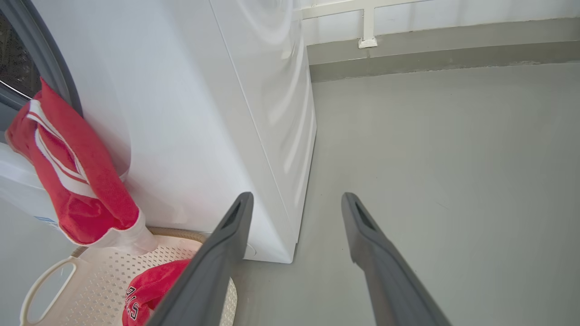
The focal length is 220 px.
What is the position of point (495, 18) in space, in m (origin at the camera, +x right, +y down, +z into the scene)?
(0.835, -0.584, 0.840)

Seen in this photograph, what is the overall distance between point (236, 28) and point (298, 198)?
318 millimetres

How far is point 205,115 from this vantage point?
181 millimetres

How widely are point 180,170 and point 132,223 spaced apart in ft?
0.322

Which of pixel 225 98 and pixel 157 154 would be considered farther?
pixel 157 154

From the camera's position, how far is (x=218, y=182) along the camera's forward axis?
247 mm

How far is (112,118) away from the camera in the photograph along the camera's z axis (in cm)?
22.6

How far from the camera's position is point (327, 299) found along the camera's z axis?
360 millimetres

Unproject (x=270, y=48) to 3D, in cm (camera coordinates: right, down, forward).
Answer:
(-2.2, -14.7, 28.2)

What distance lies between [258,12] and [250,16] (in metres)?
0.026

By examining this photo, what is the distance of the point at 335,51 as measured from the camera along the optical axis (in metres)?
0.893

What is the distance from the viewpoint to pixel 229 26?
0.188 m

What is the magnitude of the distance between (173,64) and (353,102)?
0.664m

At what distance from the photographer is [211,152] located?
0.696 ft

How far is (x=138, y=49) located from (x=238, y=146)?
0.104 metres

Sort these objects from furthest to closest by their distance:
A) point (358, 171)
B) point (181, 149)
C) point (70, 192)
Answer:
point (358, 171) → point (70, 192) → point (181, 149)

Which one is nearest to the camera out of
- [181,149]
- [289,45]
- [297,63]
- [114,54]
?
[114,54]

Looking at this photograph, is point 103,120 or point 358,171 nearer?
point 103,120

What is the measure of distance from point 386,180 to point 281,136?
29.2 cm

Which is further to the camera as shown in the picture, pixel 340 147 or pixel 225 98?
pixel 340 147

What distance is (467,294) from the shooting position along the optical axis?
32.0 cm

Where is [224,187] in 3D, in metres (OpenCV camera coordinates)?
(-0.072, 0.028, 0.251)

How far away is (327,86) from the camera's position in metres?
0.845
